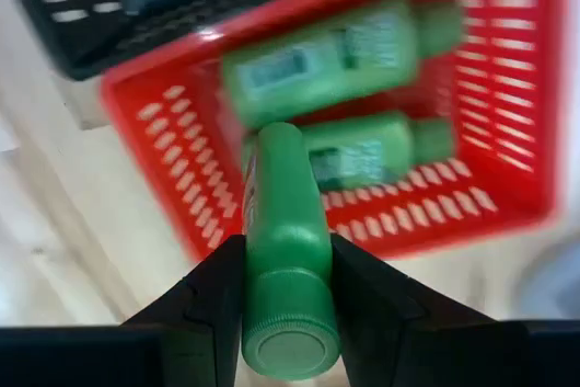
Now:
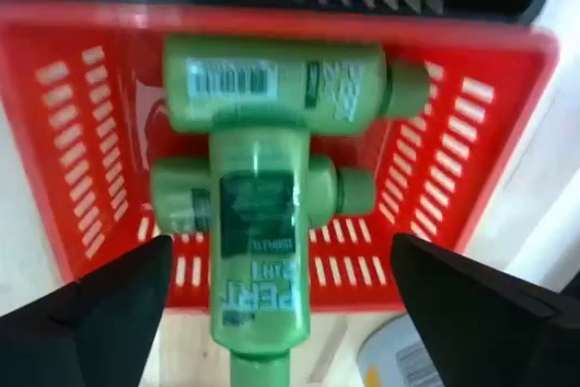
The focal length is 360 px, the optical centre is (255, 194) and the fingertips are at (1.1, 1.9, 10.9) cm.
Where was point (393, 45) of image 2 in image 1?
out of view
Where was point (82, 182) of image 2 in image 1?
[191, 188]
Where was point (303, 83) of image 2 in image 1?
[338, 50]
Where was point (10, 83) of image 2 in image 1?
[125, 125]
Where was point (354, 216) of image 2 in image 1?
[438, 160]
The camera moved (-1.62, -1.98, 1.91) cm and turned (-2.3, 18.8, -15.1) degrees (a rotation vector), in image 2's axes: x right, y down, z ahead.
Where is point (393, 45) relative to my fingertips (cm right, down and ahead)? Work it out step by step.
Match in image 1: out of view, so can't triangulate
Depth ≈ 13.5 cm
Right of the camera = (x − centre x) × depth ÷ focal length = (393 − 255) × 13.5 ÷ 360 = 5.2 cm
Down from the camera = (y − centre y) × depth ÷ focal length = (45 − 194) × 13.5 ÷ 360 = -5.6 cm
From the fingertips = (right, down, depth) − fingertips = (5.2, -5.6, 13.5) − (1.1, 1.9, 10.9) = (4.1, -7.5, 2.6) cm
Between the fingers? no
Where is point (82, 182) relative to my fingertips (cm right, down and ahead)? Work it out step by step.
Match in image 1: (191, 188)
Lens distortion: small
Without the rotation = (191, 188) rotated by (2.3, -18.8, 15.1) degrees = (64, 136)
Disparity in y = 136 − 182 = -46 px
Pixels from centre = 136 − 194 = -58 px
Depth = (focal length × move down − pixels from centre × move ahead) ÷ disparity = (360 × (-1.98) − (-58) × 1.91) ÷ (-46) = (-712.8 − (-110.78)) ÷ (-46) = -602.02 ÷ (-46) = 13.1 cm
Right of the camera = (x − centre x) × depth ÷ focal length = (82 − 255) × 13.1 ÷ 360 = -6.3 cm
Down from the camera = (y − centre y) × depth ÷ focal length = (182 − 194) × 13.1 ÷ 360 = -0.4 cm
From the fingertips = (right, down, depth) − fingertips = (-6.3, -0.4, 13.1) − (1.1, 1.9, 10.9) = (-7.4, -2.3, 2.2) cm
Between the fingers? no
